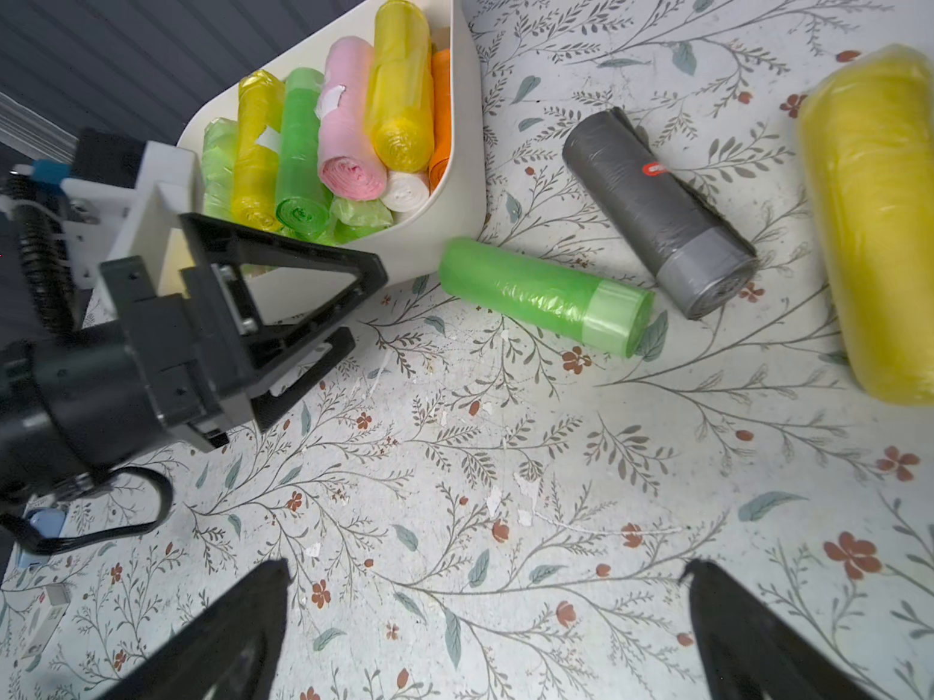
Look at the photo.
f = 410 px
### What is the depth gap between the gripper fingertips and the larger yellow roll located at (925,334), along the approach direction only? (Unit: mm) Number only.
97

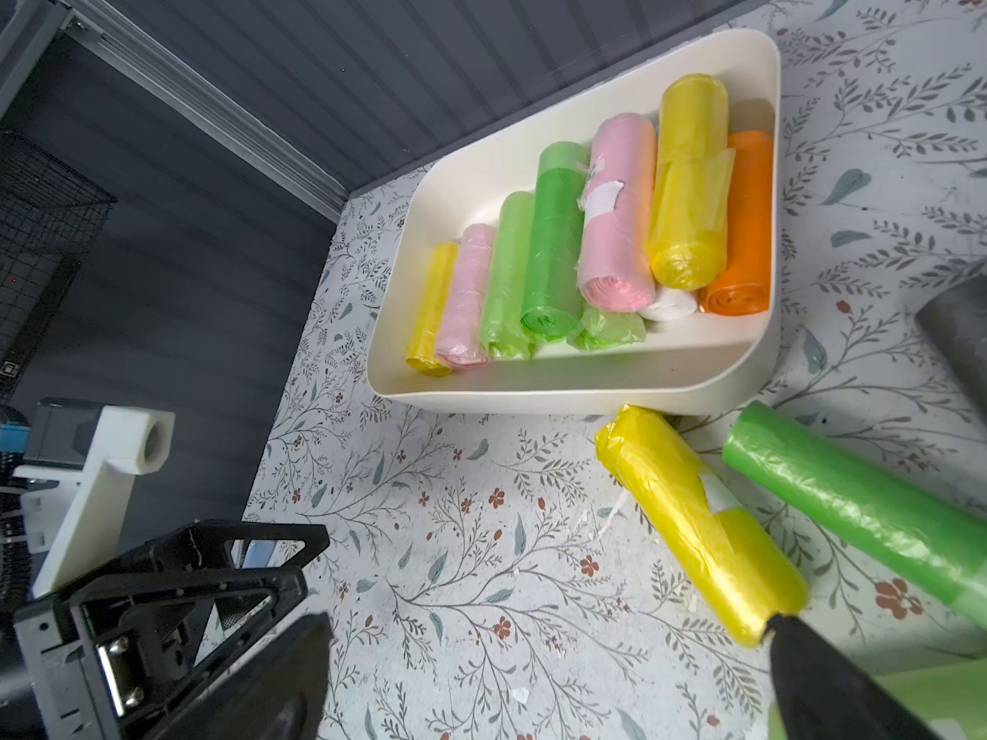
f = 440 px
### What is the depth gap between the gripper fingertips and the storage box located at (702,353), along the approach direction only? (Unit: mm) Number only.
243

